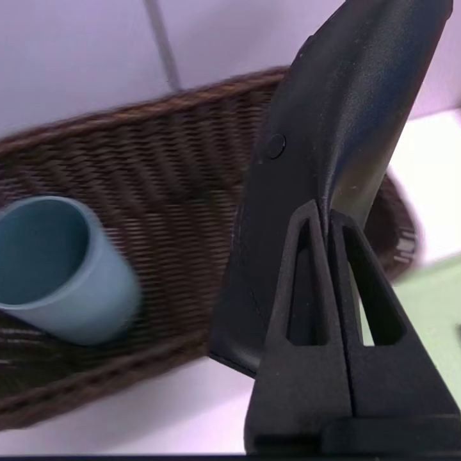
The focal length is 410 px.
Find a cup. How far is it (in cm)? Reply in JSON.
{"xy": [48, 269], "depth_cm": 28.5}
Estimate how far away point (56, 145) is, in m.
0.304
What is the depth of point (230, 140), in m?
0.357
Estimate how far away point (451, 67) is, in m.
0.405
